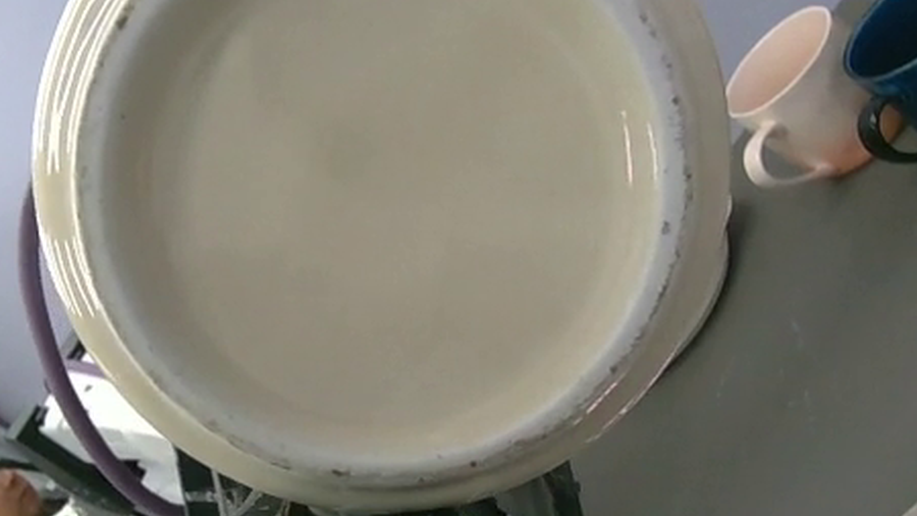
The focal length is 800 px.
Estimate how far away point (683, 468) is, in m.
0.559
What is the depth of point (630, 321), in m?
0.097
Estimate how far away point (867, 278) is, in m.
0.498
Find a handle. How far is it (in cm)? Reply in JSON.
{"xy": [754, 151], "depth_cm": 54.2}
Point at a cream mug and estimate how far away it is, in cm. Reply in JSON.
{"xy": [791, 90], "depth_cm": 52.3}
